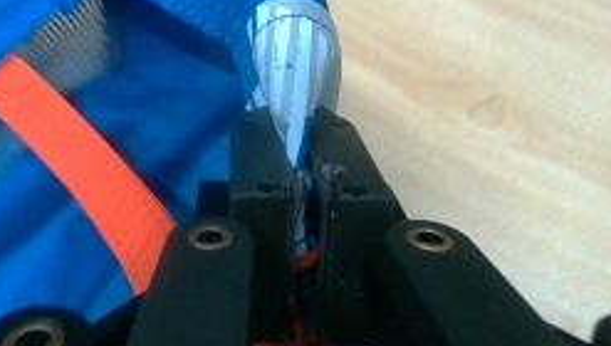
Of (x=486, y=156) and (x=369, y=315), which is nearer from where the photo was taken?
(x=369, y=315)

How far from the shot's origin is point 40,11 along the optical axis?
0.139 meters

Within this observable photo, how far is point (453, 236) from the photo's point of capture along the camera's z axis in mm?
75

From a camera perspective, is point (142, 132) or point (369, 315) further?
point (142, 132)

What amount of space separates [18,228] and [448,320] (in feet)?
0.414

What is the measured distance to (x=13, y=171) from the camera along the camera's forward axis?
0.487ft

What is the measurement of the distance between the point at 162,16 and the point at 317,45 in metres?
0.066

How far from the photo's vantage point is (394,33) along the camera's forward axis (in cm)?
21.3

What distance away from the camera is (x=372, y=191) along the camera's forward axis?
8.1 cm

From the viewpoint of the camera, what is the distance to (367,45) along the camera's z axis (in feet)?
0.682

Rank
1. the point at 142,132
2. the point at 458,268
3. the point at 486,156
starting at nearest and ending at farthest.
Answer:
1. the point at 458,268
2. the point at 142,132
3. the point at 486,156

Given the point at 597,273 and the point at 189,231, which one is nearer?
the point at 189,231

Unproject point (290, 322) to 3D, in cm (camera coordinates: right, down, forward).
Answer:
(-0.3, 2.3, 8.7)

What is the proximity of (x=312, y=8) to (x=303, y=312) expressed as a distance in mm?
71

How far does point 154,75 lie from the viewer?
0.167m

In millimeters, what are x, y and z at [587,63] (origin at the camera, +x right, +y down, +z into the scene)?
(108, -43, 220)

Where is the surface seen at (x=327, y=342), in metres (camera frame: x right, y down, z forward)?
(0.003, 0.026, 0.088)

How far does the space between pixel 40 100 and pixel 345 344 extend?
8.9 cm

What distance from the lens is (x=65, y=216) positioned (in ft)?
0.487

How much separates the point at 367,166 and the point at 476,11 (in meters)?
0.162

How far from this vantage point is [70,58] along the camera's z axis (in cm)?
15.4

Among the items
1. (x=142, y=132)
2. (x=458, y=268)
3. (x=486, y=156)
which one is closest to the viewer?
(x=458, y=268)

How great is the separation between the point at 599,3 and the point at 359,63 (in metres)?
0.110
